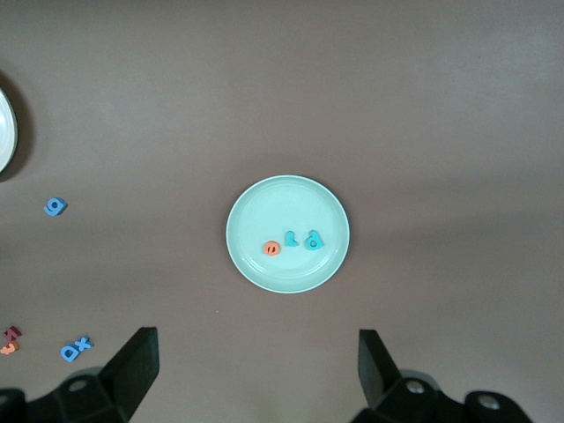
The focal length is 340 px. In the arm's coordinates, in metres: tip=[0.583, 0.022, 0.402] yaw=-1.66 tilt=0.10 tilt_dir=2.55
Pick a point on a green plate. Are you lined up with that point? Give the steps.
Green plate: at (287, 195)
Going straight down, the gripper lands at: (286, 199)
Gap right in the picture ≈ 0.001 m
Gap up in the picture ≈ 0.007 m
Picture right, in the arm's axes = (cos(yaw), sin(yaw)) = (cos(-1.66), sin(-1.66)) = (-0.089, -0.996)
Picture up, in the arm's axes = (-sin(yaw), cos(yaw)) = (0.996, -0.089)
Move = gap right * picture right + gap up * picture up = 0.001 * (-0.089, -0.996) + 0.007 * (0.996, -0.089) = (0.007, -0.002) m
Target = tip + move = (0.583, 0.022) + (0.007, -0.002) = (0.590, 0.020) m
Distance to move = sqrt(0.007^2 + (-0.002)^2) = 0.007 m
Lined up (within 0.02 m)? 0.007 < 0.02, so yes
